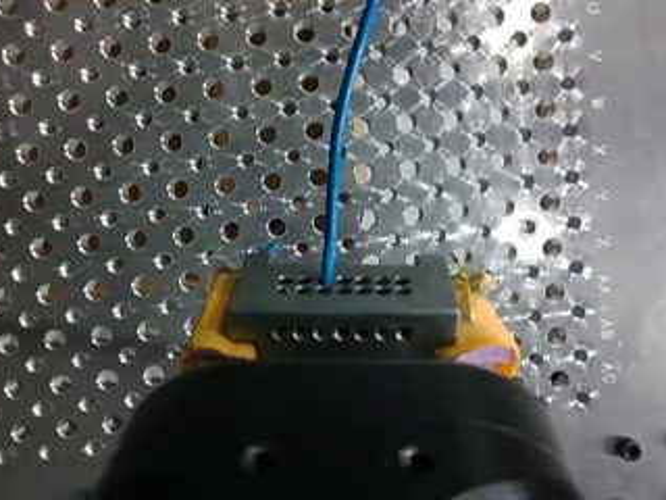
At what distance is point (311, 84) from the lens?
0.276 metres

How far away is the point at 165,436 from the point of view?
7.7 centimetres

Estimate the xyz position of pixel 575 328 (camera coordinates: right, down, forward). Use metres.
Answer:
(0.116, 0.037, 0.296)

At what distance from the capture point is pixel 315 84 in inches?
10.85

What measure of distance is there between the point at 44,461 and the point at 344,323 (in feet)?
0.740

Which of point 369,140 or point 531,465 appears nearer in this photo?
point 531,465

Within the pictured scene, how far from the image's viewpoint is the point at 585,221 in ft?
0.952

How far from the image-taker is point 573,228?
0.290 meters

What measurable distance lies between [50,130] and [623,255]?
0.263m

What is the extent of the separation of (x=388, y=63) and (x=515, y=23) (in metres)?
0.058

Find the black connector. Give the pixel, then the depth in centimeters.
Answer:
(340, 301), 11.8 centimeters

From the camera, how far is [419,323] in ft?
0.379

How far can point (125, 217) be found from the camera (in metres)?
0.274

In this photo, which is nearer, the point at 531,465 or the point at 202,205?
the point at 531,465

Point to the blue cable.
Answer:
(340, 157)

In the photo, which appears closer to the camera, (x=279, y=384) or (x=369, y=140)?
(x=279, y=384)

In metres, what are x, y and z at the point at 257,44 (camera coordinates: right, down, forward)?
(-0.033, -0.089, 0.276)

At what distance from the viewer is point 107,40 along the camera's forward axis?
0.885ft

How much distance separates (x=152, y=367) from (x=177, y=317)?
0.026 metres
